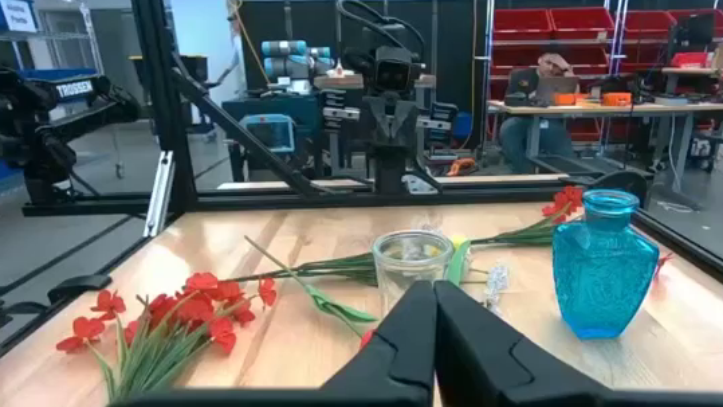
If a grayscale depth render shows close things white and distant things black, which would be whiter, the blue vase at (x=605, y=257) or the leaf at (x=464, y=245)?
=> The blue vase
To line the blue vase at (x=605, y=257) up vertically with the leaf at (x=464, y=245) in the picture, must the blue vase at (x=605, y=257) slide to the right?
=> No
If the picture were rotated 90 degrees clockwise, would the leaf at (x=464, y=245) appear below or above the blue vase at (x=605, y=257)?
=> Above
